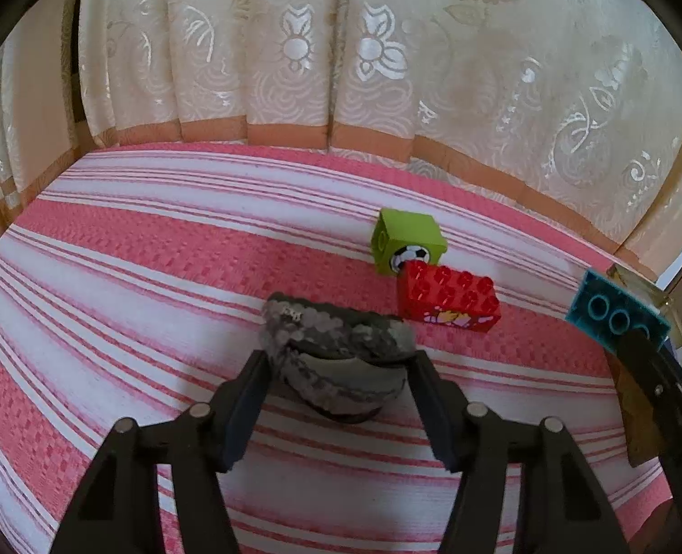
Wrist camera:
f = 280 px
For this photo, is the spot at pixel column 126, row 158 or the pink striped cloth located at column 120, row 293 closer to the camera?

The nearer one is the pink striped cloth located at column 120, row 293.

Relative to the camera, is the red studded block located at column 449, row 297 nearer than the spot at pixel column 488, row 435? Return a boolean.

false

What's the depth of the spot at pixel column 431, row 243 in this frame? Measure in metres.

Close to 0.161m.

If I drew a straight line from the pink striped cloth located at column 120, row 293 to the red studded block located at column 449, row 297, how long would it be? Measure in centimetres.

Straight line: 19.9cm.

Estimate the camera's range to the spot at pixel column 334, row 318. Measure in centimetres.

11.0cm or so.

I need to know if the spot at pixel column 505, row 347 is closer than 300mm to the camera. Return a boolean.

true

